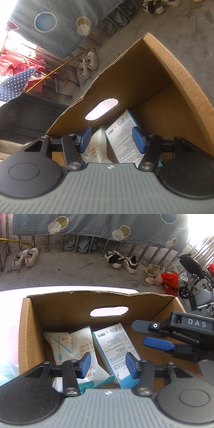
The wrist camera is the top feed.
What depth does the camera see pixel 135,65 at in mm? Spell it out.
One hundred forty-seven millimetres
The blue-and-white box seen at 122,129 further away than pixel 69,129? Yes or no?
No
Depth of pixel 161,36 minus depth of pixel 137,89 in mm? Spell it out.
Five hundred twenty-four millimetres
How far is the blue-and-white box seen at 122,129 away from pixel 36,8 in mm? Spell it out.
One thousand one hundred sixty-eight millimetres
